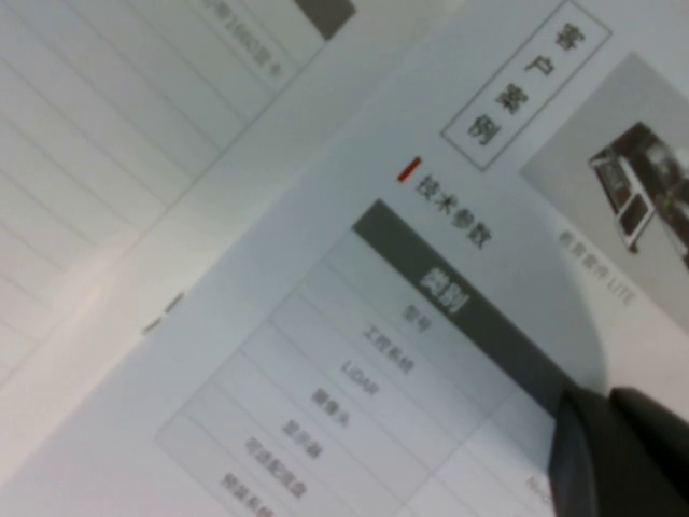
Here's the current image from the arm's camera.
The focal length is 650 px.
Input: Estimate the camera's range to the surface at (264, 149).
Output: It's roughly 12.8 centimetres from the lens.
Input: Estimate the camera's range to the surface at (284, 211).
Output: It's roughly 12.8 centimetres from the lens.
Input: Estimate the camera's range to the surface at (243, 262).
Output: It's roughly 12.8 centimetres from the lens.
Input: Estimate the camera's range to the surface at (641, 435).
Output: It's roughly 10.1 centimetres from the lens.
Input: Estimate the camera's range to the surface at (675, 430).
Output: It's roughly 10.1 centimetres from the lens.
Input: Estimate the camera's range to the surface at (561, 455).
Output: It's roughly 11.4 centimetres from the lens.
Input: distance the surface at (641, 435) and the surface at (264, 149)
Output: Approximately 8.3 centimetres.
